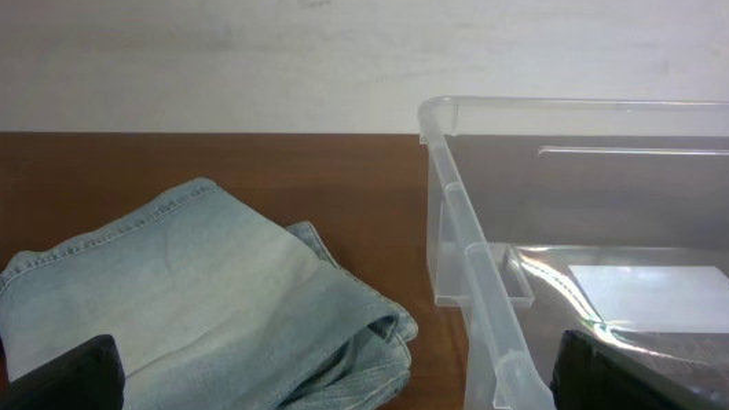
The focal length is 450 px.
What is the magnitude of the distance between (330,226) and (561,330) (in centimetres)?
21.2

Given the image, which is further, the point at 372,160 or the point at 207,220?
the point at 372,160

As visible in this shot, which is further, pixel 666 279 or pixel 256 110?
pixel 256 110

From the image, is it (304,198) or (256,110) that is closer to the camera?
(304,198)

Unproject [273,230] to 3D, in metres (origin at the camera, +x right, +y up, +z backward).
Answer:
(-0.071, -0.019, -0.341)

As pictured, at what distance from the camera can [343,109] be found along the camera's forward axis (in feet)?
1.958

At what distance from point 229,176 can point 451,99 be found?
0.280m

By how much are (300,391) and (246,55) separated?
450mm

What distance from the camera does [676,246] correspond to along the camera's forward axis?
1.343ft

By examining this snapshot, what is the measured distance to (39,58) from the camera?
54.4cm

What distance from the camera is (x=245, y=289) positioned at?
1.012 feet

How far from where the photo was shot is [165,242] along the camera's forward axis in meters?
0.327

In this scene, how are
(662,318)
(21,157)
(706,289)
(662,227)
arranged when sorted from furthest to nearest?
(21,157)
(662,227)
(706,289)
(662,318)

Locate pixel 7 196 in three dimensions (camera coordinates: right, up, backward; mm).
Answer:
(-382, 10, -455)

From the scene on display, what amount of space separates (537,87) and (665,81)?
16.8 cm

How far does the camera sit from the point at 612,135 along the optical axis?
0.357 meters

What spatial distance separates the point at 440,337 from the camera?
31.9 centimetres

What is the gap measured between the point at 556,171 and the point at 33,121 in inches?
25.71

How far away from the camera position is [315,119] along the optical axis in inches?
23.69

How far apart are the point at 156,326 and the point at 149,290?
0.102ft

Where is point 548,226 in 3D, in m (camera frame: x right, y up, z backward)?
(0.160, -0.018, -0.397)

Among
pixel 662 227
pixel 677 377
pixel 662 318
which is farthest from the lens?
pixel 662 227

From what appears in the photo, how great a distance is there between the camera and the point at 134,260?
314 millimetres
